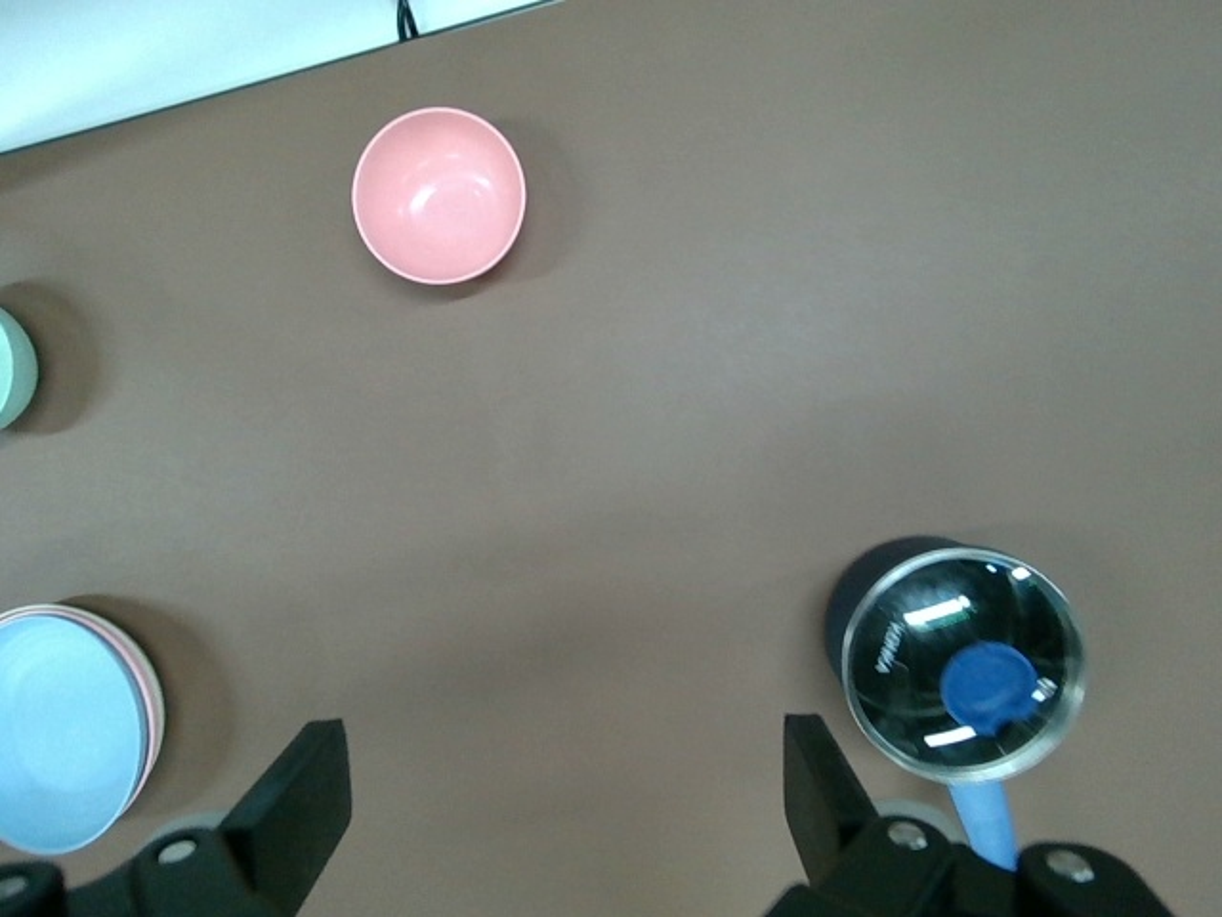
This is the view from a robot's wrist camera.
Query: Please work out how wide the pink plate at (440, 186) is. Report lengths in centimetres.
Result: I'd put it at 13.9 centimetres.
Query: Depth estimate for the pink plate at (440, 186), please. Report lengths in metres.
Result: Depth: 0.618 metres.
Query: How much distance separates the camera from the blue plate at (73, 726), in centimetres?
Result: Approximately 62.9 centimetres.
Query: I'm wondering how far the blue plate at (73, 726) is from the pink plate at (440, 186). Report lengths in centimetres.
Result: Close to 55.9 centimetres.
